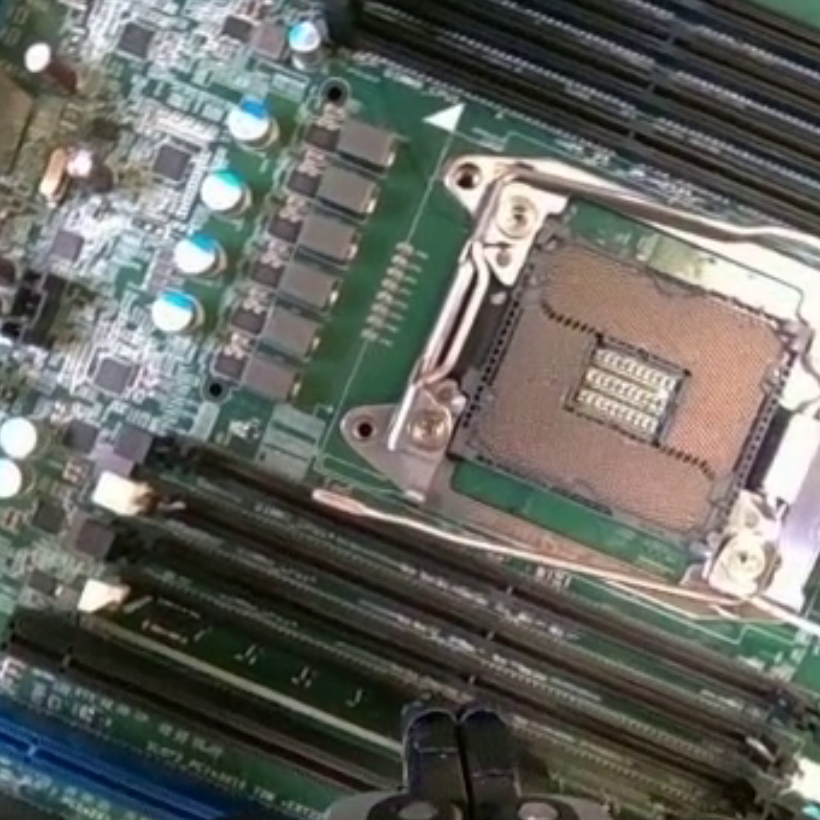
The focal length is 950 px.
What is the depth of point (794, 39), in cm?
19.0
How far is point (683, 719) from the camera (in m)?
0.195
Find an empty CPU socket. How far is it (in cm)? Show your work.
Position in the image: (618, 382)
Endpoints: (498, 341), (760, 440)
Apparent size = √((760 − 498)² + (440 − 341)²) = 280 px
Physical size ≈ 5.7 cm
Depth = focal length × physical size ÷ apparent size = 950 × 5.7 ÷ 280 = 19.3 cm
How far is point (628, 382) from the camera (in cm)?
19.7
